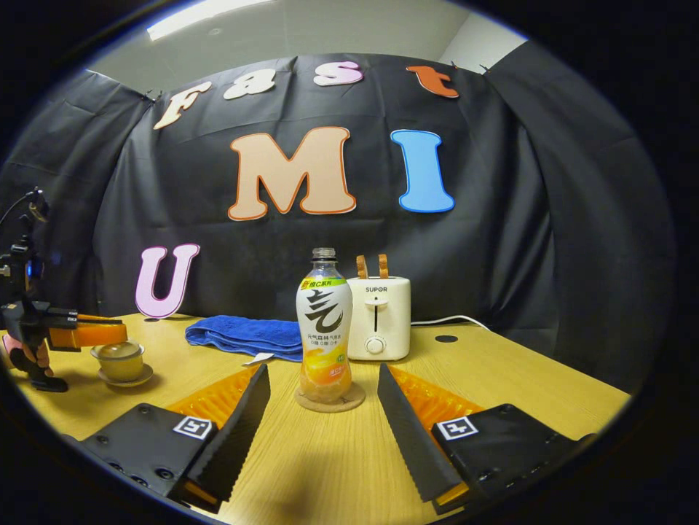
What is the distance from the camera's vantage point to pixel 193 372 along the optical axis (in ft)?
0.94

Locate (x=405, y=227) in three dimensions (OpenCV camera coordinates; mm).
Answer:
(159, -110, 635)

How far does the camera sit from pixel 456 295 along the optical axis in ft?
2.03

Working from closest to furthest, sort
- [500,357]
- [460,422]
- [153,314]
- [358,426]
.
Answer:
[460,422] < [358,426] < [500,357] < [153,314]

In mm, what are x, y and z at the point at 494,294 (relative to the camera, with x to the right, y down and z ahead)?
(444, 107, 608)

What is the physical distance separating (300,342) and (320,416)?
248 millimetres

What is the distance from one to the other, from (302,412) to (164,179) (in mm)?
983

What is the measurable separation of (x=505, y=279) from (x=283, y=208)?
2.302 ft

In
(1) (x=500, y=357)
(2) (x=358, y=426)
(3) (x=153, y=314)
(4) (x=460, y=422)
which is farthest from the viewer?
(3) (x=153, y=314)

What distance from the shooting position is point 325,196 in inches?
24.51

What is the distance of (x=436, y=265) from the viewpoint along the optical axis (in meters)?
0.62

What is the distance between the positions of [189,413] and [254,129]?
0.83 metres

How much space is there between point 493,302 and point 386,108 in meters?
0.77

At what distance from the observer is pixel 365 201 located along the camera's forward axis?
0.63 m

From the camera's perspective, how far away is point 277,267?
66.5 centimetres

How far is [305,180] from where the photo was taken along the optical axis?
0.61 m

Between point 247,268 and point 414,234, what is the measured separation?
509 millimetres

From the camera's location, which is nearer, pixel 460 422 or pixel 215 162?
pixel 460 422

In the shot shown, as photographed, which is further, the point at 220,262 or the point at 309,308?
the point at 220,262

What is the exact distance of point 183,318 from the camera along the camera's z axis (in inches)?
25.52

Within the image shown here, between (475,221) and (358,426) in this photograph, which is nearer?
(358,426)

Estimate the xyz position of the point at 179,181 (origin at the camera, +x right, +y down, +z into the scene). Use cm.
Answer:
(-61.9, -35.1, 64.8)

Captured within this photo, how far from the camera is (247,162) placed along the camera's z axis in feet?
1.96
